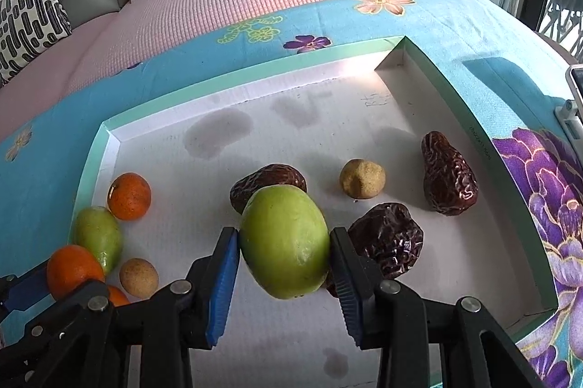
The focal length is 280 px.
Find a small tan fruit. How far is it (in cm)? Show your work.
Position in the image: (362, 180)
Edge pixels: (362, 159), (362, 198)
Span in pixels = 198 - 159 = 39 px
True span ≈ 2.2 cm
Distance = focal length × true span / span in pixels = 280 × 2.2 / 39 = 15.8 cm
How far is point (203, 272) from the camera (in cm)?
8.9
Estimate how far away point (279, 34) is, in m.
0.291
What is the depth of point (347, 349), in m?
0.120
